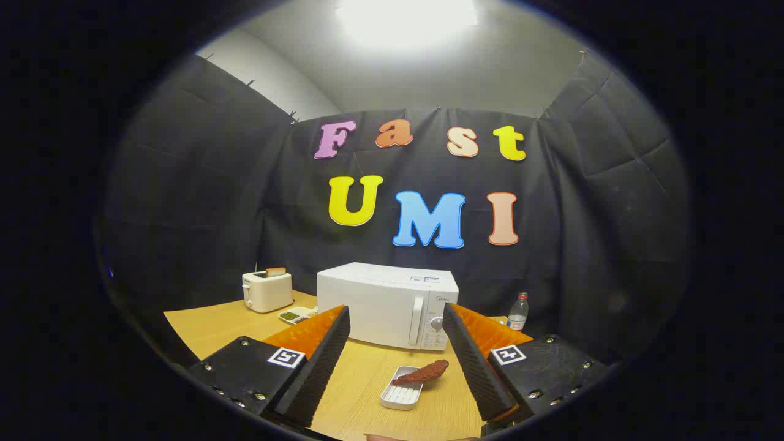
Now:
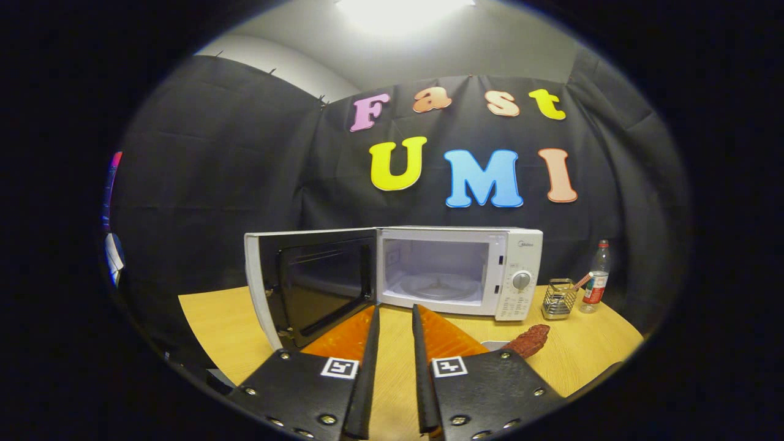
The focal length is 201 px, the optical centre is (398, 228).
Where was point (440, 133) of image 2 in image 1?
[397, 172]
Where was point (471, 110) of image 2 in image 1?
[430, 148]
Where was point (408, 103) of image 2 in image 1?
[372, 134]
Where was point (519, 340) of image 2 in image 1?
[426, 369]
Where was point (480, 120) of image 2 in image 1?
[437, 160]
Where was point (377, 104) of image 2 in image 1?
[343, 132]
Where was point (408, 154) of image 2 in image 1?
[364, 192]
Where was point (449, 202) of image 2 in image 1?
[396, 241]
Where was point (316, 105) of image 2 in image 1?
[286, 122]
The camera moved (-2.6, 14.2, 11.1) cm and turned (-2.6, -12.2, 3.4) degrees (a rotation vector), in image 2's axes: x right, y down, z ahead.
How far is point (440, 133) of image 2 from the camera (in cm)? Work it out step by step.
Match in image 1: (397, 172)
Lens distortion: too large to triangulate
Estimated depth: about 86.2 cm
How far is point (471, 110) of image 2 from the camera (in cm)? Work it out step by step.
Match in image 1: (430, 148)
Lens distortion: too large to triangulate
Estimated depth: about 81.5 cm
